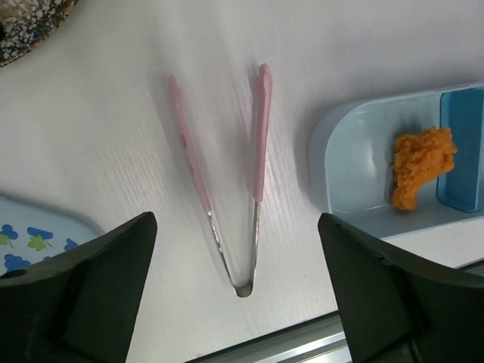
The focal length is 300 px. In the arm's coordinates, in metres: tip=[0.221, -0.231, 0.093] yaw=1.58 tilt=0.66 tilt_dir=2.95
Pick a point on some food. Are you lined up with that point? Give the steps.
Food: pixel (424, 154)
Going straight down, the gripper lands at: (223, 185)
Error right in the picture ≈ 0.141 m
Error up in the picture ≈ 0.029 m
Picture right, in the arm's axes = (cos(yaw), sin(yaw)) = (cos(1.58), sin(1.58)) = (-0.009, 1.000)
Picture up, in the arm's axes = (-sin(yaw), cos(yaw)) = (-1.000, -0.009)
Move = error right × picture right + error up × picture up = 0.141 × (-0.009, 1.000) + 0.029 × (-1.000, -0.009) = (-0.030, 0.141) m
Target = tip + move = (0.221, -0.231) + (-0.030, 0.141) = (0.191, -0.090) m
Distance to move = √((-0.030)² + 0.141²) = 0.144 m
Lined up (within 0.02 m)? 0.144 ≥ 0.02, so no
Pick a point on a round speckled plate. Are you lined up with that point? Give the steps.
Round speckled plate: pixel (29, 22)
Going straight down, the gripper lands at: (223, 185)
Error right in the picture ≈ -0.120 m
Error up in the picture ≈ 0.107 m
Picture right, in the arm's axes = (cos(yaw), sin(yaw)) = (cos(1.58), sin(1.58)) = (-0.009, 1.000)
Picture up, in the arm's axes = (-sin(yaw), cos(yaw)) = (-1.000, -0.009)
Move = error right × picture right + error up × picture up = -0.120 × (-0.009, 1.000) + 0.107 × (-1.000, -0.009) = (-0.106, -0.121) m
Target = tip + move = (0.221, -0.231) + (-0.106, -0.121) = (0.115, -0.352) m
Distance to move = √((-0.106)² + (-0.121)²) = 0.161 m
Lined up (within 0.02 m)? 0.161 ≥ 0.02, so no
